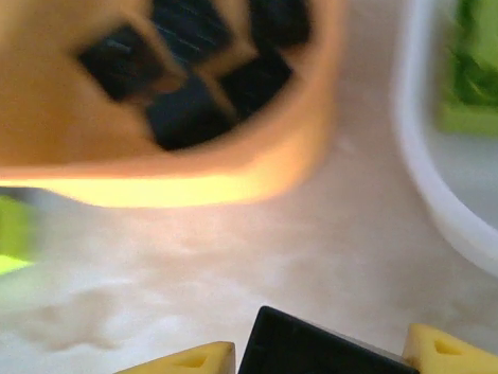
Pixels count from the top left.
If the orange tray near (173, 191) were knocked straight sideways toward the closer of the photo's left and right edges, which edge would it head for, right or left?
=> left
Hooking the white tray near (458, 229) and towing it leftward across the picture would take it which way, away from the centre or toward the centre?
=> toward the centre
